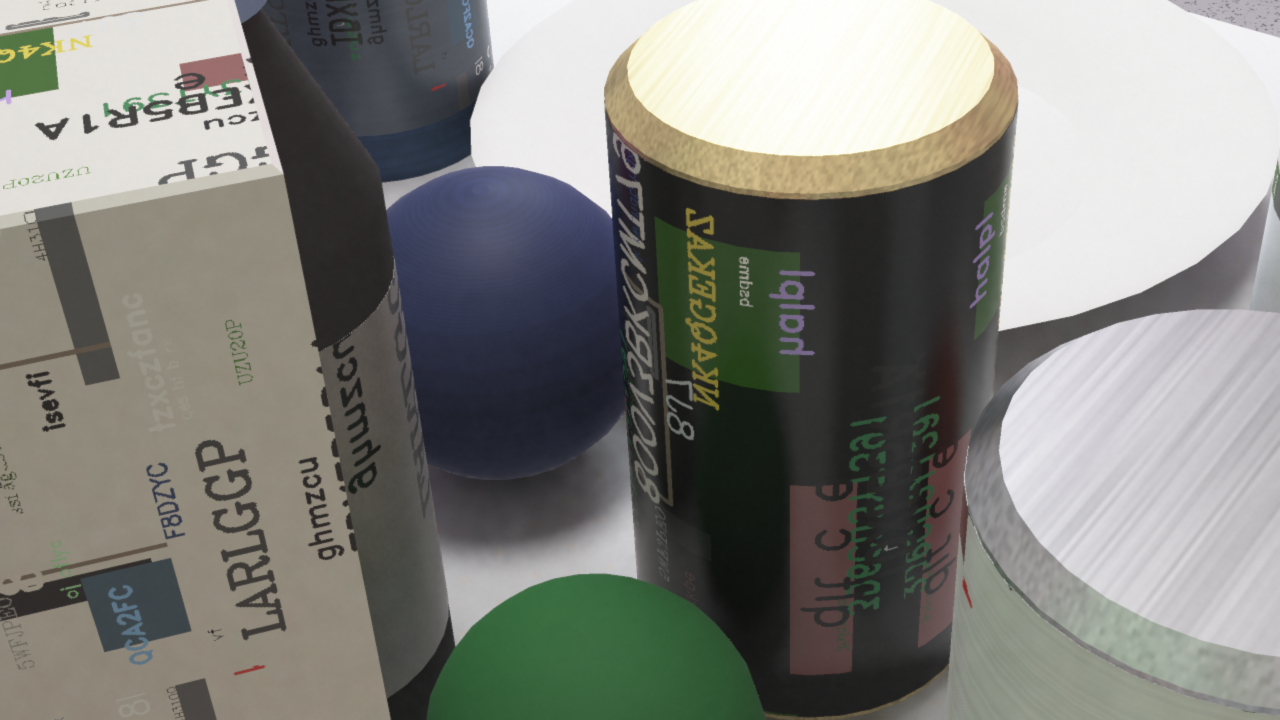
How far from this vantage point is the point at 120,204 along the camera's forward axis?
153mm

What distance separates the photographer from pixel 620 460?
0.400m

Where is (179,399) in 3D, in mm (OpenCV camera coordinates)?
(-42, 4, 166)

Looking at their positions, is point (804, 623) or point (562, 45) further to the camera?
point (562, 45)

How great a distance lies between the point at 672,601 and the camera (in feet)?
0.963

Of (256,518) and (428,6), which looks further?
(428,6)

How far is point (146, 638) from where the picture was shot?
0.596 feet

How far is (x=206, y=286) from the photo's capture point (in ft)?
0.526

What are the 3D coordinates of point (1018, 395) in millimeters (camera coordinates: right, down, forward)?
(50, 5, 237)

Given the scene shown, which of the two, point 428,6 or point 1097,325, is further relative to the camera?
point 428,6

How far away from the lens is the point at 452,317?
354 millimetres

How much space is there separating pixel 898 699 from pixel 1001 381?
0.348 feet

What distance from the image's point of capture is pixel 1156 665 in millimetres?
203

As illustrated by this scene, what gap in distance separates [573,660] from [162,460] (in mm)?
118

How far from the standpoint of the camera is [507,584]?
37.1 centimetres

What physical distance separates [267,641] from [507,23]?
409 millimetres

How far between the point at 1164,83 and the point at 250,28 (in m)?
0.306
